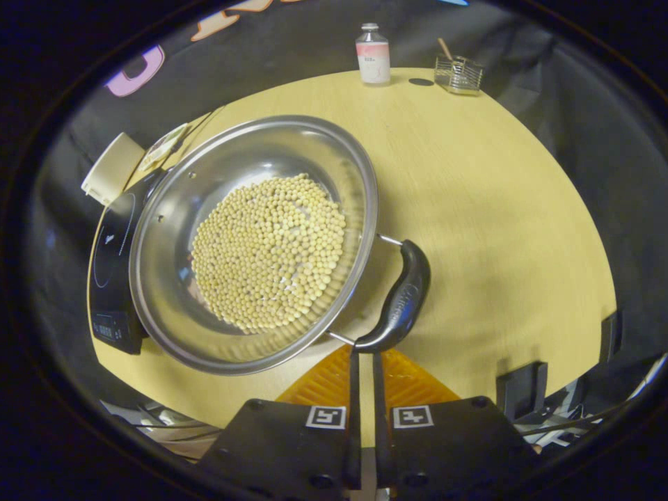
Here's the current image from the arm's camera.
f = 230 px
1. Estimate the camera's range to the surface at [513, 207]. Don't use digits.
eight inches
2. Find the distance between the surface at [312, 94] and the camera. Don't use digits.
fourteen inches
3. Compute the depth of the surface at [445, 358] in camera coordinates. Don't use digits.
six inches
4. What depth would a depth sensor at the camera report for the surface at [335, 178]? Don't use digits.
nine inches
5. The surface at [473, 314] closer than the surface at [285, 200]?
yep
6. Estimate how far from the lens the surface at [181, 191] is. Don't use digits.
ten inches
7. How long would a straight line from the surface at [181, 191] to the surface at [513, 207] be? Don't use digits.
seventeen inches
